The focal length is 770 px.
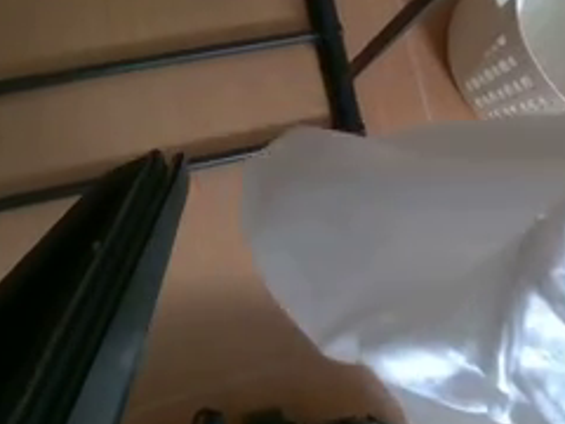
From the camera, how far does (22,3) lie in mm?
1150

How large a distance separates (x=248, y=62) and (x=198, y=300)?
0.363 m

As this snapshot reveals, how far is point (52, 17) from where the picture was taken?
1154 mm

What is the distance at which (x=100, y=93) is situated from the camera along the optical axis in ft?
3.793

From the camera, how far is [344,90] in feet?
3.887

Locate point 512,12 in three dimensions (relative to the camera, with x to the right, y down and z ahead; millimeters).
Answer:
(286, -249, 927)

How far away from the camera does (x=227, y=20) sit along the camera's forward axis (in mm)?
1191

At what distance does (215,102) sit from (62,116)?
0.213m

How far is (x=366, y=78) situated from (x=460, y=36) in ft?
0.549

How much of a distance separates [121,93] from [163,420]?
0.470 m

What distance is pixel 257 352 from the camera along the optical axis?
45.62 inches

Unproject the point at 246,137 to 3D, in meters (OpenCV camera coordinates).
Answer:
(-0.050, -0.113, 1.182)

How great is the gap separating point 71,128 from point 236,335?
376mm

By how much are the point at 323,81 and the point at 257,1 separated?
6.17 inches

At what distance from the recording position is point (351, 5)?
122.2 cm

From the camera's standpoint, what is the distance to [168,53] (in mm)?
1174

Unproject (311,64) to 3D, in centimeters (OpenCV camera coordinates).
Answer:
(4.9, -23.0, 120.6)

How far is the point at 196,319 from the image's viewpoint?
1152mm
